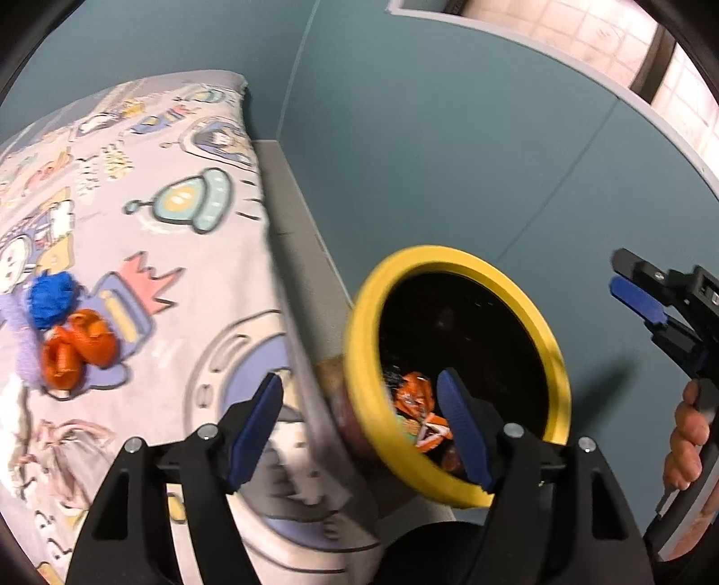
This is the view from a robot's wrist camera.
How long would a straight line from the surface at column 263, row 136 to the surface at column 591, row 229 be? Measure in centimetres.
About 169.9 cm
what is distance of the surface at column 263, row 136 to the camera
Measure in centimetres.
About 137.5 cm
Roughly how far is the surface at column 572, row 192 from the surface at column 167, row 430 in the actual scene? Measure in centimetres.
About 53.5 cm
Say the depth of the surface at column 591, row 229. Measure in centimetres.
About 26.6 cm
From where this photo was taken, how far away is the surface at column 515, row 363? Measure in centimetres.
About 32.6 cm
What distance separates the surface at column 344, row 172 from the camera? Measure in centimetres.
About 81.0 cm
